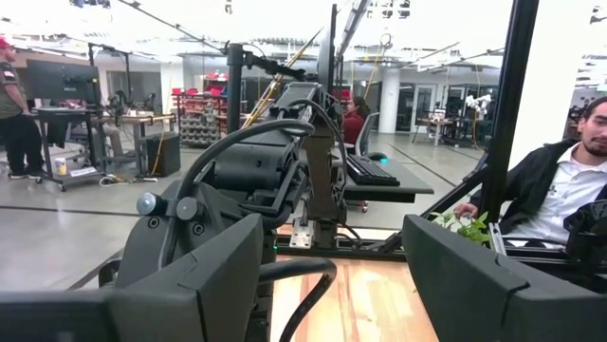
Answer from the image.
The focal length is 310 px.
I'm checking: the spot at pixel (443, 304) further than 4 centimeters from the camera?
Yes
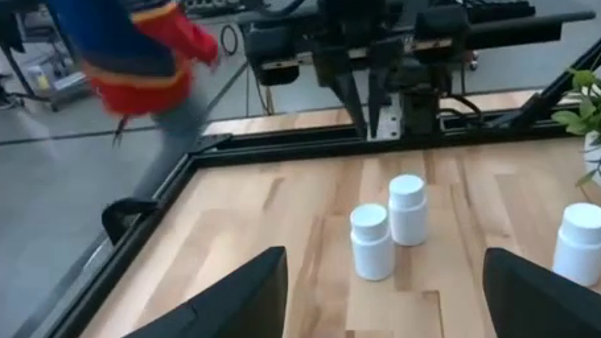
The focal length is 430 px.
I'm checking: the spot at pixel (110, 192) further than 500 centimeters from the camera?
No
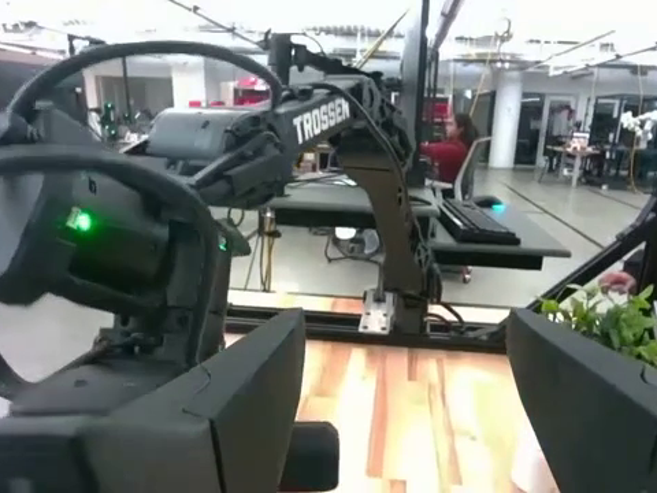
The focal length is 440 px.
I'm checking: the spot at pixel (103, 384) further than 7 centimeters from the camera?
Yes
